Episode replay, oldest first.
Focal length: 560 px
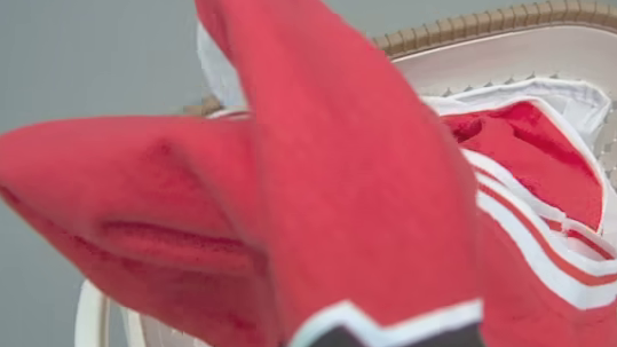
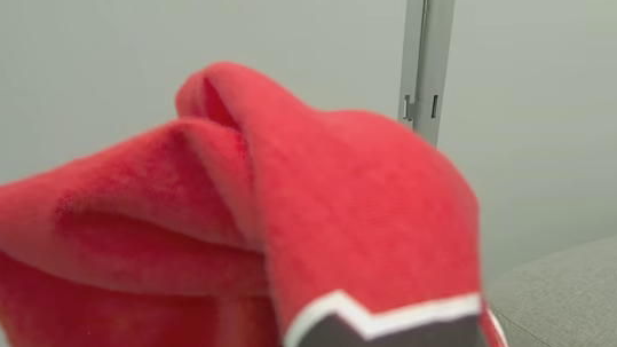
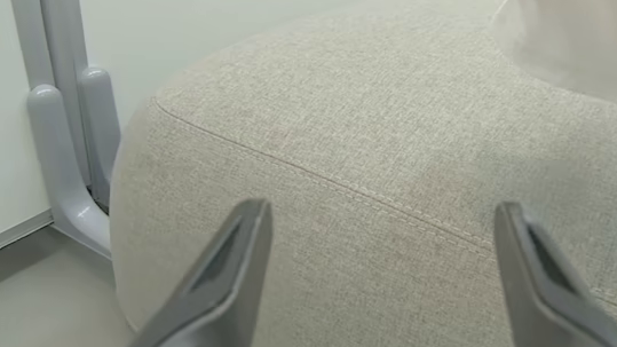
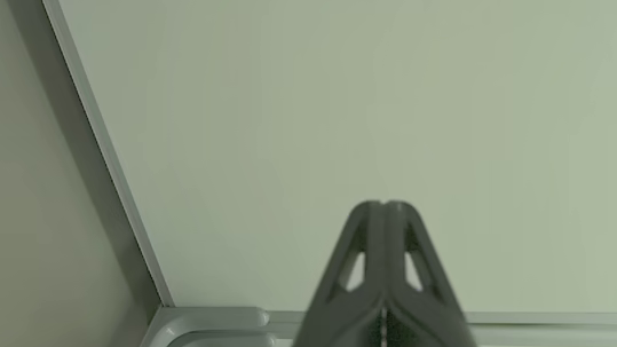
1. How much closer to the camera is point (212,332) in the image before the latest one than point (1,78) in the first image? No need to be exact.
37 cm.
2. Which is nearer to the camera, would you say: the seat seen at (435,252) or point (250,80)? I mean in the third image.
The seat seen at (435,252).
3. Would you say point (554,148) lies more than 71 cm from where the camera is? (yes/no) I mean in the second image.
Yes.
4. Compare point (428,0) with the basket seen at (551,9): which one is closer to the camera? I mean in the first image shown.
The basket seen at (551,9).
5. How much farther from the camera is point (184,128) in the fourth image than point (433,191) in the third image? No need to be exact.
40 cm.
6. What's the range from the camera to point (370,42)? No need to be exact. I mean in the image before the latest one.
Around 48 cm.
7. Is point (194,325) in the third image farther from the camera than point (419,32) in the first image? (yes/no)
No.
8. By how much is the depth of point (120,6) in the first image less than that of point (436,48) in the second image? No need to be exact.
31 cm.
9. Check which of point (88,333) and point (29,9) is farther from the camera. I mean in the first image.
Point (29,9).
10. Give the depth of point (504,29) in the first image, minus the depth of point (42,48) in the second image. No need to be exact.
-28 cm.
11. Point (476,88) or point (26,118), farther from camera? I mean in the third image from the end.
Point (476,88).
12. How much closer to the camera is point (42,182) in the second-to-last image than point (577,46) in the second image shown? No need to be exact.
21 cm.
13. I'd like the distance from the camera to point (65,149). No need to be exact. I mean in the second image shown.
Around 59 cm.
